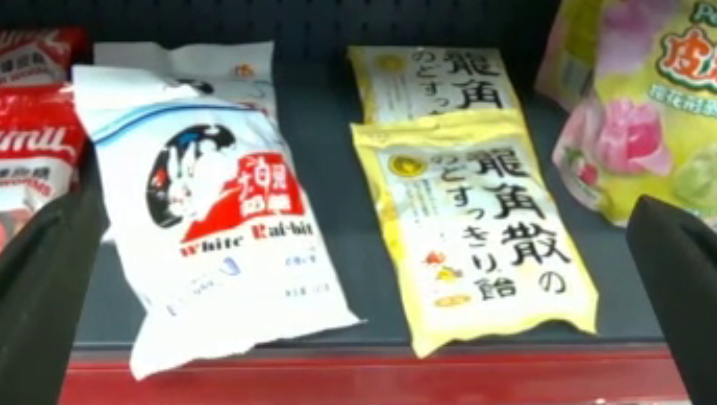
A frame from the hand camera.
Say the depth of the yellow bag at (474, 216). In centimeters, please. Return JSON.
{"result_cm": 46.0}

Say the depth of the white bag at (215, 201). In centimeters, please. Return JSON.
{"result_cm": 40.9}

Say the depth of point (272, 261). In centimeters, please. Return JSON.
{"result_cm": 39.1}

Say the depth of point (517, 230). In centimeters, please. Return JSON.
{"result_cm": 45.6}

Say the depth of point (188, 149). In centimeters, please. Return JSON.
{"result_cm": 41.1}

Say the depth of point (203, 103). In centimeters, please. Return JSON.
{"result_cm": 43.1}

How far do you reckon the white bag at (215, 201) is from the yellow bag at (474, 216)? In centimeters, please. Return JSON.
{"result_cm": 16.9}

